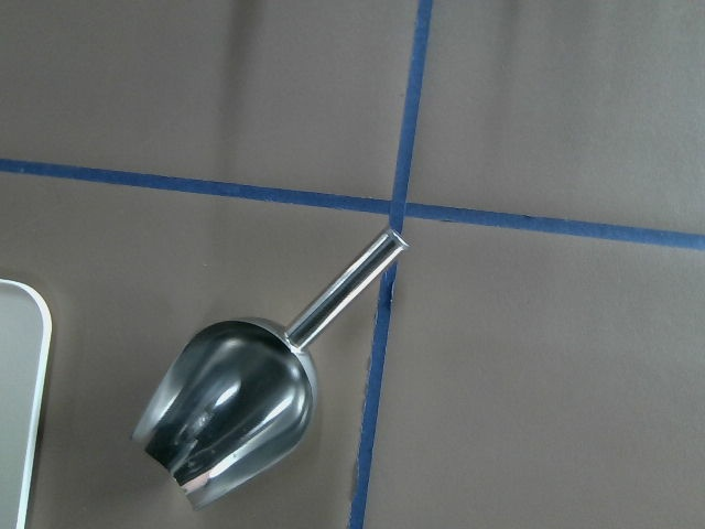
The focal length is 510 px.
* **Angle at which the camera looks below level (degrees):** 84 degrees
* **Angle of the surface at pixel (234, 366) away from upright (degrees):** 80 degrees
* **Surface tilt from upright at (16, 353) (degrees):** 89 degrees
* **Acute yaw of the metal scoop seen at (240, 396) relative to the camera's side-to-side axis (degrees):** 46 degrees
